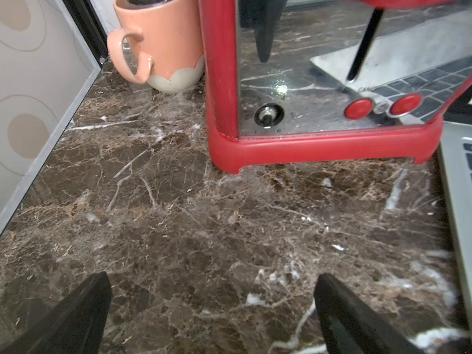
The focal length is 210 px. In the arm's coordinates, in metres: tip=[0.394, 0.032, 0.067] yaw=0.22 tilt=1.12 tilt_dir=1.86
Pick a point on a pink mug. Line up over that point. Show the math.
Pink mug: at (162, 29)
Going straight down, the gripper lands at: (223, 301)
Error right in the picture ≈ -0.044 m
Error up in the picture ≈ 0.207 m
Picture right, in the arm's axes = (cos(yaw), sin(yaw)) = (cos(0.22), sin(0.22)) = (0.976, 0.218)
Picture up, in the arm's axes = (-sin(yaw), cos(yaw)) = (-0.218, 0.976)
Move = error right × picture right + error up × picture up = -0.044 × (0.976, 0.218) + 0.207 × (-0.218, 0.976) = (-0.088, 0.192) m
Target = tip + move = (0.394, 0.032) + (-0.088, 0.192) = (0.306, 0.224) m
Length of the move = √((-0.088)² + 0.192²) = 0.211 m
Lined up already (within 0.02 m)? 0.211 ≥ 0.02, so no
